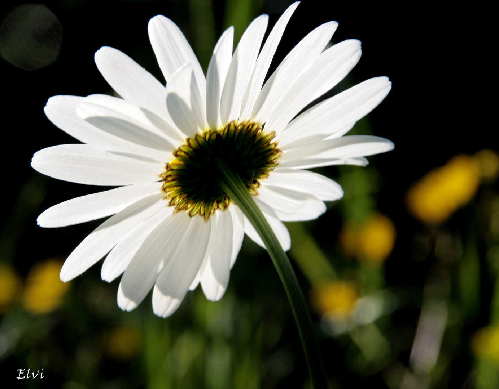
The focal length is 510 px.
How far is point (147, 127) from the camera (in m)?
0.066
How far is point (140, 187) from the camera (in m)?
0.072
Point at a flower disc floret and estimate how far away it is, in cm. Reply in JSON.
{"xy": [206, 161], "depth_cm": 7.3}
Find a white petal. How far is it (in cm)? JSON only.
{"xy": [93, 166], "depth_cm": 6.6}
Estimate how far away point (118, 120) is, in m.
0.063
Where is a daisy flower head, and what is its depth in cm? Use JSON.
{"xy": [193, 151], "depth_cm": 7.3}
